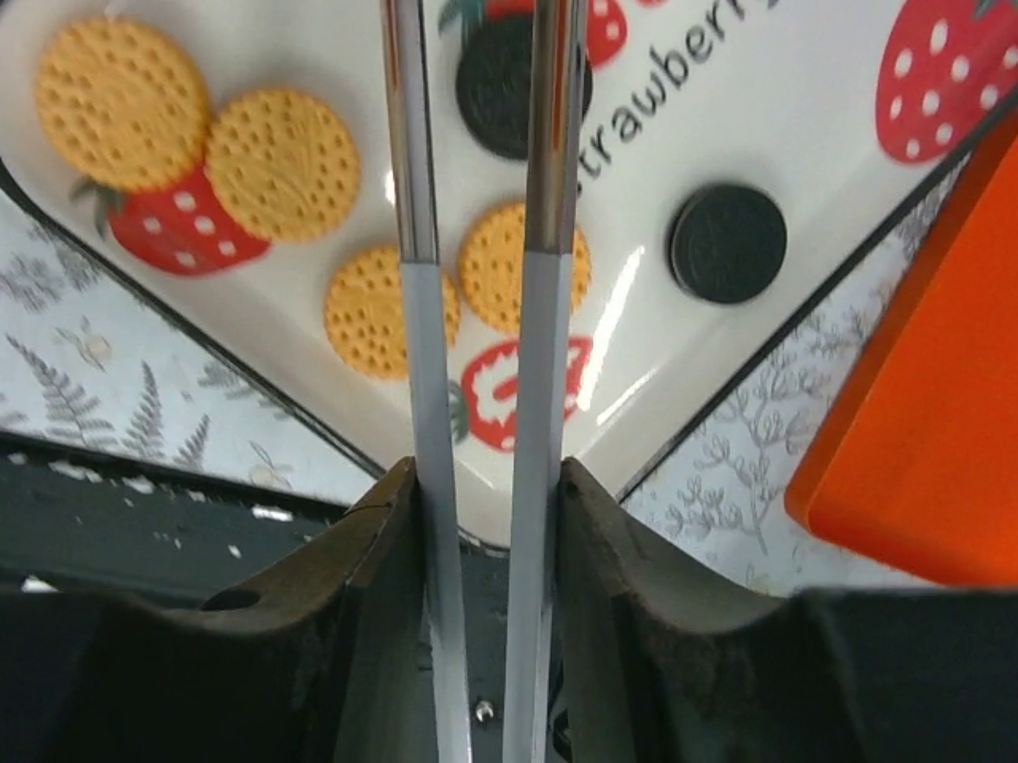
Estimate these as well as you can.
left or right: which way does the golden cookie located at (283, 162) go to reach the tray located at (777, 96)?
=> right
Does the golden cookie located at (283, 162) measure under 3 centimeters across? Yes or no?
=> no
